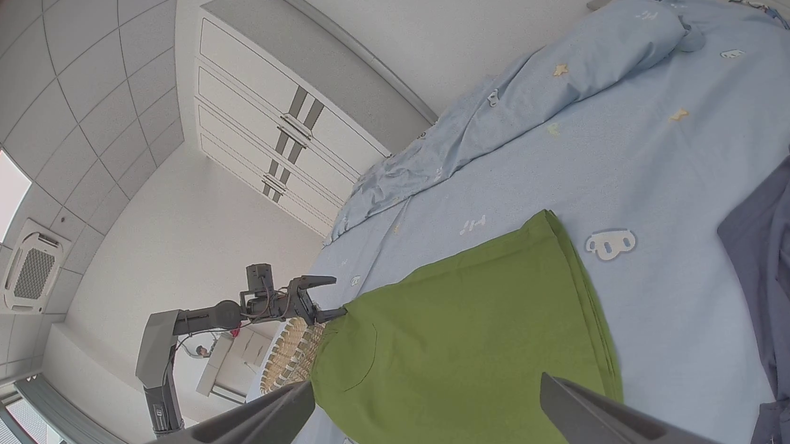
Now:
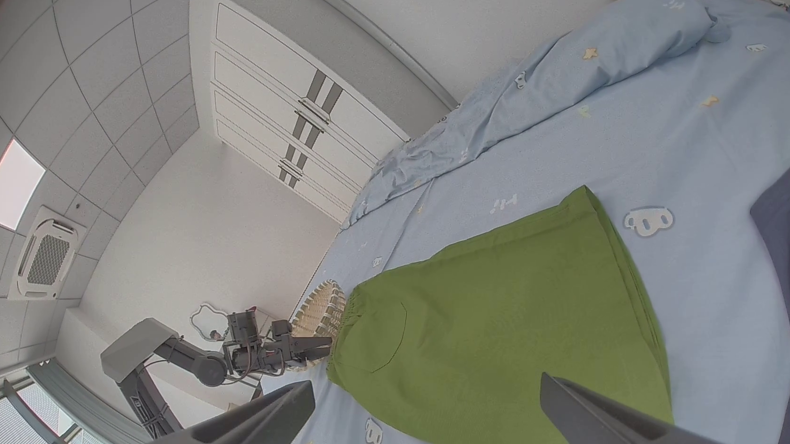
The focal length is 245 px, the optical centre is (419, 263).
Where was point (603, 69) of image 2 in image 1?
[572, 85]
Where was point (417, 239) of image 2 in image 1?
[392, 258]
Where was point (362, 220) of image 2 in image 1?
[343, 237]
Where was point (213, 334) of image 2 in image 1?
[200, 349]
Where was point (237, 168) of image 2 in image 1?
[222, 182]
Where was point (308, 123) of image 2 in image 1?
[291, 138]
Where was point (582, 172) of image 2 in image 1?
[548, 193]
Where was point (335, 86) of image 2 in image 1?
[317, 102]
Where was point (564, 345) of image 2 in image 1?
[522, 370]
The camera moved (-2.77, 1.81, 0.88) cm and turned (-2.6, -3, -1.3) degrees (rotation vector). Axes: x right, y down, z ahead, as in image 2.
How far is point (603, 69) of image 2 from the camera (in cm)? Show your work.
Match in image 1: (572, 85)
Lens distortion: too large to triangulate
Depth ≈ 30.3 cm
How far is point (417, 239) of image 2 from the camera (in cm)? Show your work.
Match in image 1: (392, 258)
Lens distortion: small
Without the rotation = (392, 258) rotated by (2.6, 3, 1.3) degrees = (405, 246)
Shift in x = 405 − 417 = -12 px
Pixels from centre = 405 − 419 = -14 px
Depth = (focal length × move right − pixels from centre × move ahead) ÷ shift = (245 × (-2.77) − (-14) × 0.88) ÷ (-12) = (-678.65 − (-12.32)) ÷ (-12) = -666.33 ÷ (-12) = 55.5 cm
